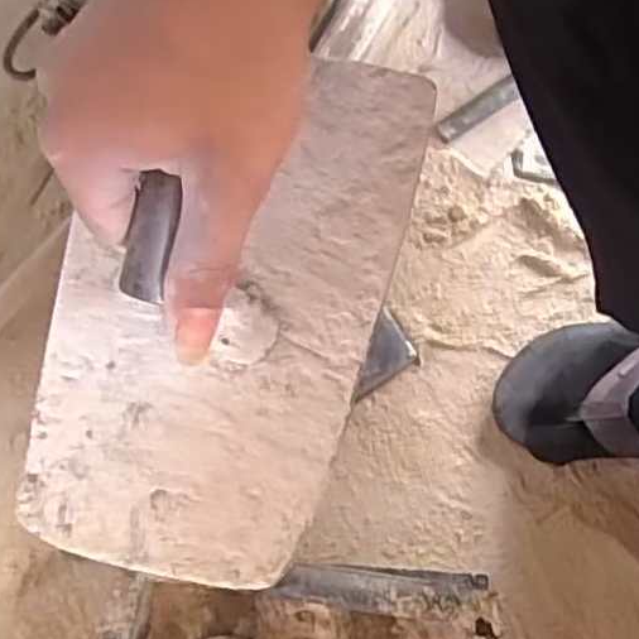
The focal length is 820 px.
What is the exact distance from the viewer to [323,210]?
1.099 ft

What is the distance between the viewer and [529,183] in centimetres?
71.5

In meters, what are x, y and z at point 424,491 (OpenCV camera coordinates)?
(0.085, 0.135, 0.647)

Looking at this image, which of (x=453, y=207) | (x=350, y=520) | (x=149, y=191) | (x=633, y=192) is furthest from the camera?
(x=453, y=207)

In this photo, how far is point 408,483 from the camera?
651mm

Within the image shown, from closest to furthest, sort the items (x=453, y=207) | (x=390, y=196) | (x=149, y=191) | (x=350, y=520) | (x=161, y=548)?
(x=149, y=191) → (x=390, y=196) → (x=161, y=548) → (x=350, y=520) → (x=453, y=207)

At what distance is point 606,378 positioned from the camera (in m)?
0.62

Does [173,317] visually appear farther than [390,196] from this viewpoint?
No

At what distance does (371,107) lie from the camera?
1.066 ft

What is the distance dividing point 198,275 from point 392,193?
93mm

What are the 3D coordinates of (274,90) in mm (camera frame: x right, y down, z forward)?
(-13, -68, 242)

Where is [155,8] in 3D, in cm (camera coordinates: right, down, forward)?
(-4.4, -8.5, 22.7)

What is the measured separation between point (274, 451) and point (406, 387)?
0.34 m

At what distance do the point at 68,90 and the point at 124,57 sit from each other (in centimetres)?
2.3

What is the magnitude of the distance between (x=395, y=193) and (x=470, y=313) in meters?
0.38

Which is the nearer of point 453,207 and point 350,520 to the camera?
point 350,520

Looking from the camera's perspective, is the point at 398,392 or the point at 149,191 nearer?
the point at 149,191

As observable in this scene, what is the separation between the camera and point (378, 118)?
32.5 centimetres

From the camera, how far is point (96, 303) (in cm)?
36.5

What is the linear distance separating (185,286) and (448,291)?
1.475ft

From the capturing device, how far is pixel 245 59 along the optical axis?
0.23 m

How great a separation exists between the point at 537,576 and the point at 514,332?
195mm

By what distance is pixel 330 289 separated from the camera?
13.26 inches
